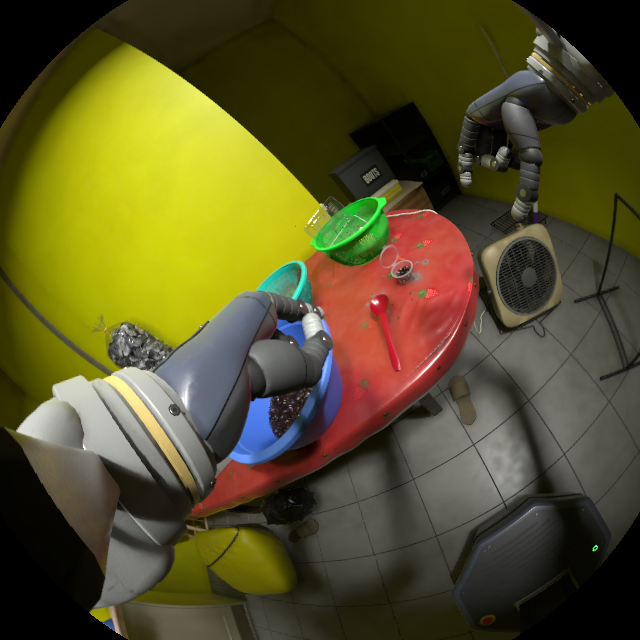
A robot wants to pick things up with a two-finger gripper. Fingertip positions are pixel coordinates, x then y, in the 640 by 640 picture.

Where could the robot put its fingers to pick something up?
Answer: [[395, 283], [417, 269]]

